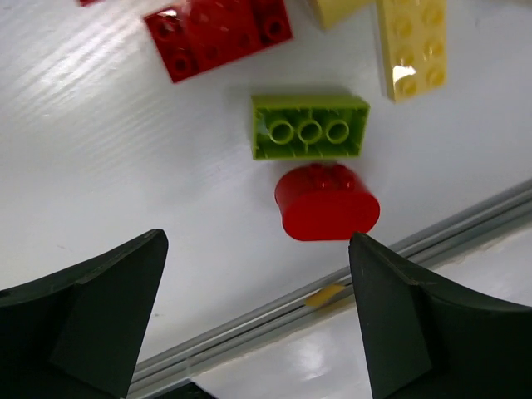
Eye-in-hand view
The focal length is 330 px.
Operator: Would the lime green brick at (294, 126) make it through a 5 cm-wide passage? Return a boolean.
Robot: true
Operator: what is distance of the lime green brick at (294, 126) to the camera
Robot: About 181 mm.
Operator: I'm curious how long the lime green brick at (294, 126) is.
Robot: Best guess, 62 mm.
